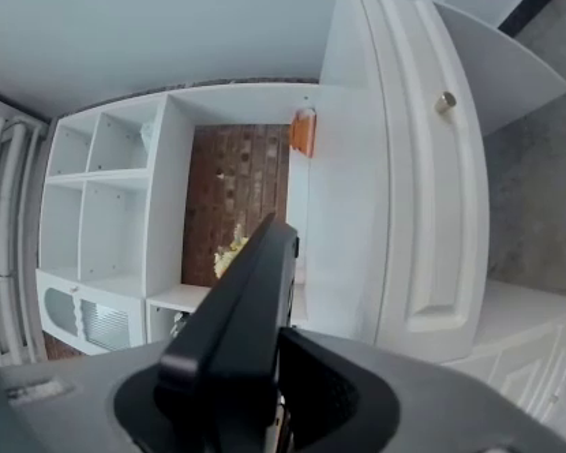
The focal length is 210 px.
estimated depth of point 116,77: 0.73 m
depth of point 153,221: 0.58 m
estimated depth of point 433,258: 0.19 m
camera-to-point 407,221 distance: 0.20 m
